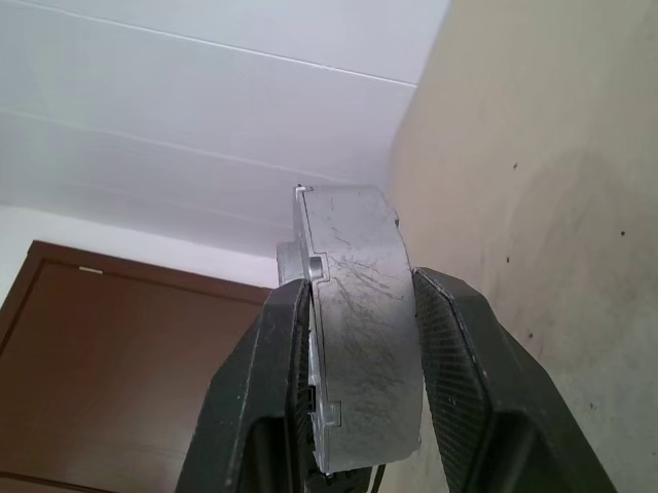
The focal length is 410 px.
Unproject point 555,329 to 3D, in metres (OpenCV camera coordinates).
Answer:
(0.109, 0.039, 0.189)

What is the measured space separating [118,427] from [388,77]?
1.02 metres

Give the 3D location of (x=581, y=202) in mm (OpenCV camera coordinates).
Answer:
(121, -21, 189)

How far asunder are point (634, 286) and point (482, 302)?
10.9cm

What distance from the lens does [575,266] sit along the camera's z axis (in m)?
0.18

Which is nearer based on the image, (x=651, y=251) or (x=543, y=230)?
(x=651, y=251)

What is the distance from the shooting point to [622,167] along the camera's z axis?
16.4 centimetres

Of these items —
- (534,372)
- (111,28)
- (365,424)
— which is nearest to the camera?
(534,372)

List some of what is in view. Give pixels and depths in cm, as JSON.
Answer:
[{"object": "lid", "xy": [361, 318], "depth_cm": 9.8}]

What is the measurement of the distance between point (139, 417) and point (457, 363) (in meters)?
1.12

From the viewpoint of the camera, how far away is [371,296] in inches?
3.89

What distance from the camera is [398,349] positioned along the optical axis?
0.319 feet

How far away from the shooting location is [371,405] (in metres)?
0.10

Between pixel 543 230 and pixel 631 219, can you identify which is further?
pixel 543 230

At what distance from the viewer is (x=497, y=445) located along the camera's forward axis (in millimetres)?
62

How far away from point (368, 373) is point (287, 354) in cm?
3.5

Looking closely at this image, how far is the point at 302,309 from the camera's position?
3.18 inches

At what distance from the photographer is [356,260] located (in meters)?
0.10
